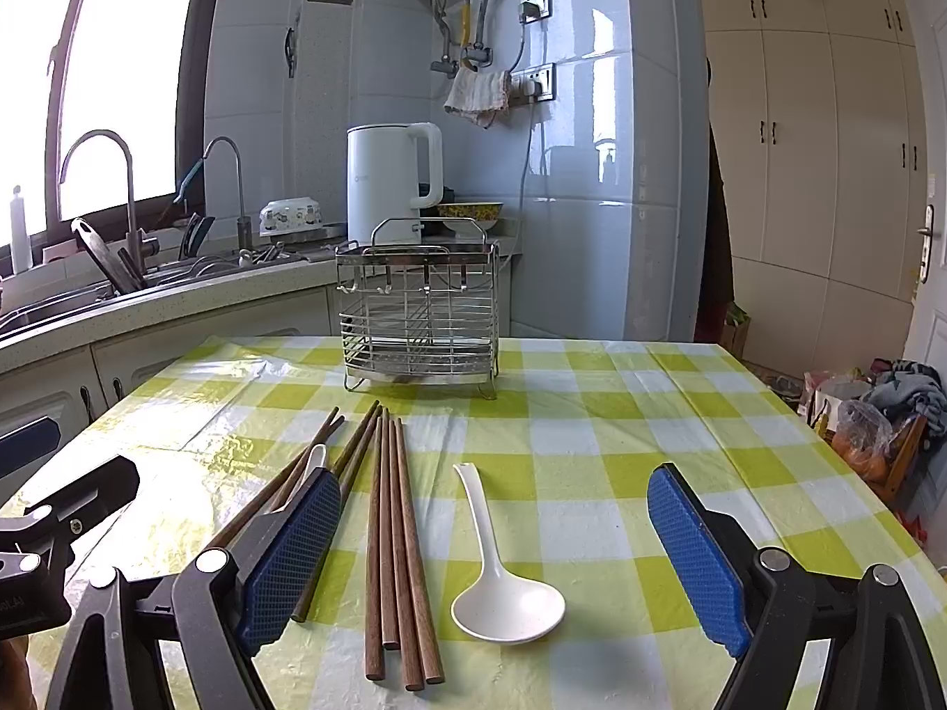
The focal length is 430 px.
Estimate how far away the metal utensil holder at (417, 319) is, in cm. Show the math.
Actual size ~ 15.4 cm
Edge pixels: (342, 308), (497, 308)
Size in the image = 497 - 342 = 155 px
Depth = focal length * actual size / size in the image = 430 * 15.4 / 155 = 42.7 cm
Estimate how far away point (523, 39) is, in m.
0.786
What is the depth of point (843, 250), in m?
1.658
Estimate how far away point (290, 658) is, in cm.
16.2
